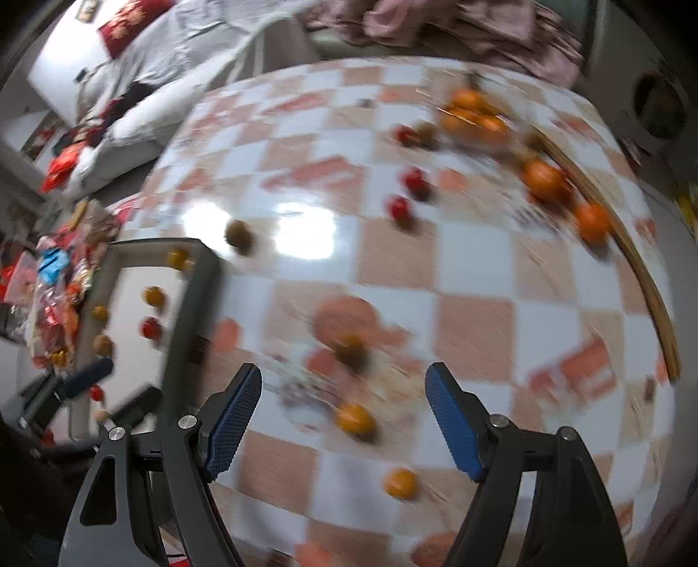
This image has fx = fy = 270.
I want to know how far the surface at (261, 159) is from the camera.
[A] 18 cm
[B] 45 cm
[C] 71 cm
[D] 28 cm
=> [D] 28 cm
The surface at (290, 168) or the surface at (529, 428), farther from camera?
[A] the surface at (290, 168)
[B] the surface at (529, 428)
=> [A] the surface at (290, 168)
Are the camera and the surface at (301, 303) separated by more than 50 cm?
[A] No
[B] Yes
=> [A] No
